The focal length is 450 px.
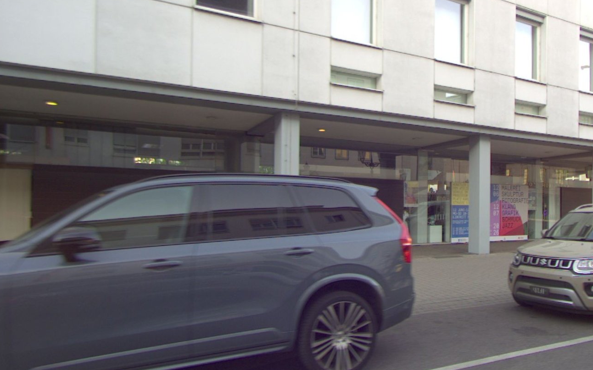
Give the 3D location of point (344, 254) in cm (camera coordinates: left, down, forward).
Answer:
(-43, 61, 403)

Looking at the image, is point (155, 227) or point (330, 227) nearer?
point (330, 227)

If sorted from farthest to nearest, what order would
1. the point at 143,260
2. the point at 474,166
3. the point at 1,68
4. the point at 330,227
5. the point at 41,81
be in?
1. the point at 474,166
2. the point at 41,81
3. the point at 1,68
4. the point at 330,227
5. the point at 143,260

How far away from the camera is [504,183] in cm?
1733

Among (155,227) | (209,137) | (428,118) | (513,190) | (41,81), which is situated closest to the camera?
(155,227)

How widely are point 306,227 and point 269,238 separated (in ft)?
1.31

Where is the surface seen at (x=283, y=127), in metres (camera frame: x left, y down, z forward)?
(0.27, -1.31, 10.77)

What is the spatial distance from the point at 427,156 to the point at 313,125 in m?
9.05

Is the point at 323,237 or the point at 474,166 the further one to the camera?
the point at 474,166

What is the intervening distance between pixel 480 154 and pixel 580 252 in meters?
8.12

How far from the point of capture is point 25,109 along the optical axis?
1140cm

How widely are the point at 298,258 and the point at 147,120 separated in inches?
382

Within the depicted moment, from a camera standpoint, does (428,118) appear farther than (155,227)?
Yes

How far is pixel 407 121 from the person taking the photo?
11953mm

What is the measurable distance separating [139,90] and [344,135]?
6.67 m

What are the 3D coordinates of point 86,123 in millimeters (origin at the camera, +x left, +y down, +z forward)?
(5232, -1493, 12172)

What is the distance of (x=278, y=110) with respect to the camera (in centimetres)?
1074

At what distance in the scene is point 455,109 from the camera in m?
12.4

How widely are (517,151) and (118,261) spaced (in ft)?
56.8

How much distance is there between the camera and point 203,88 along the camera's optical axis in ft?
32.1

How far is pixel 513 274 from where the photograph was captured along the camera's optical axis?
6.20 meters

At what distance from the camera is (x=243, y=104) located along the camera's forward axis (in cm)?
1046

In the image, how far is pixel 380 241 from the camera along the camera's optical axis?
13.9 feet
